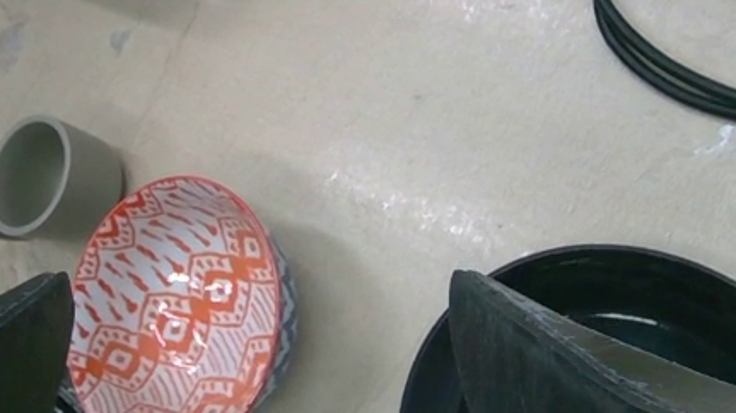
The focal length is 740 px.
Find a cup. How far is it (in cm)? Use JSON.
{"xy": [64, 181], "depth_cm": 38.0}
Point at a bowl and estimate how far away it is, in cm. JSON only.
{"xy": [185, 294], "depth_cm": 36.8}
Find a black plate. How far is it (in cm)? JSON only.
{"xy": [632, 292], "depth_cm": 26.2}
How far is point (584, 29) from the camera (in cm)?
31.2
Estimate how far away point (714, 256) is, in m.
0.261
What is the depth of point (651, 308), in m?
0.258
